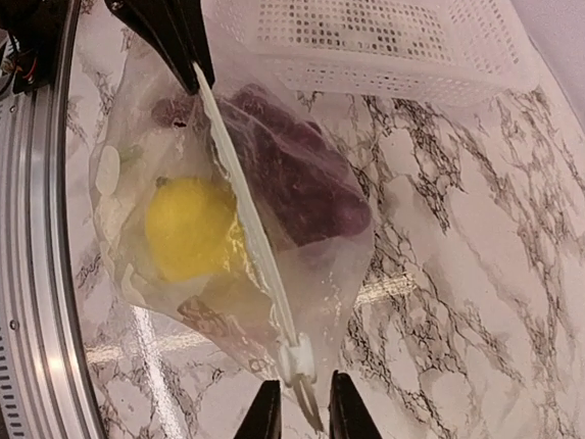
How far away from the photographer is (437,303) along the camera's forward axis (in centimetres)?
32.2

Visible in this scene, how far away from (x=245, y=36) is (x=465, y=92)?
0.865ft

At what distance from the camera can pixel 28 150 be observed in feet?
1.112

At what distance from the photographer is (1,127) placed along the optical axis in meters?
0.345

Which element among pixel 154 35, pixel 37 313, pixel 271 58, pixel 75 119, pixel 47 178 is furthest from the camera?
pixel 75 119

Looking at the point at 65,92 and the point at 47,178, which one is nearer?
the point at 47,178

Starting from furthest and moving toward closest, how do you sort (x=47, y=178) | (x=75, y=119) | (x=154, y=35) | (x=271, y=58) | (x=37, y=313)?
(x=75, y=119)
(x=47, y=178)
(x=37, y=313)
(x=271, y=58)
(x=154, y=35)

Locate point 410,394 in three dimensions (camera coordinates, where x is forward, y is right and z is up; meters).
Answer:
(0.297, 0.113, -0.168)

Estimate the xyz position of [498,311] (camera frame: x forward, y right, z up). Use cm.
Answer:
(32.3, 21.9, -9.9)

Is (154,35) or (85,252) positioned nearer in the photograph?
(154,35)

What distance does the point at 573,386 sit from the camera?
301 mm

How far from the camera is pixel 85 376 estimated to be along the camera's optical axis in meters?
0.280

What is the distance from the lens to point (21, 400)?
0.864 ft

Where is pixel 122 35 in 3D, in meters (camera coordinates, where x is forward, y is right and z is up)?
(0.391, -0.230, 0.246)

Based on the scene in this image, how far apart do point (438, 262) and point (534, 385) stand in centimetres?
19.3

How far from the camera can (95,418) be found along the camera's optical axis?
270mm

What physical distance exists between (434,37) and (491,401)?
0.458 metres

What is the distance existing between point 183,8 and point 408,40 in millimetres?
386

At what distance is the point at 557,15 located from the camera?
0.390 metres

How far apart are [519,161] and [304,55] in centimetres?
30.0

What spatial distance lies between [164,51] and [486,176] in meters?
0.367

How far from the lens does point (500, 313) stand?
0.322 meters
